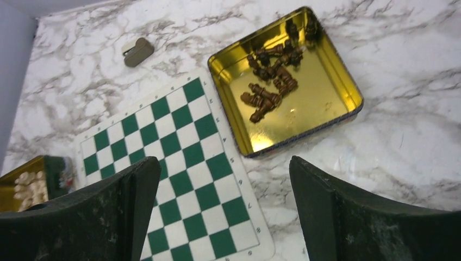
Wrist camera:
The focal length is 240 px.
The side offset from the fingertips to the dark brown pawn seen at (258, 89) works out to 4.8 cm to the right.
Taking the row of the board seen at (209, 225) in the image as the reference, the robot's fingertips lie above it.
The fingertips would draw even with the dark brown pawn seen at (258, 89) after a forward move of 20.7 cm.
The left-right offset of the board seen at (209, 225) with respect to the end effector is 3.0 cm to the left.
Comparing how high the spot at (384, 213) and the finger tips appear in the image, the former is lower.
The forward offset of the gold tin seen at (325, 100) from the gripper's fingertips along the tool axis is 17.7 cm.
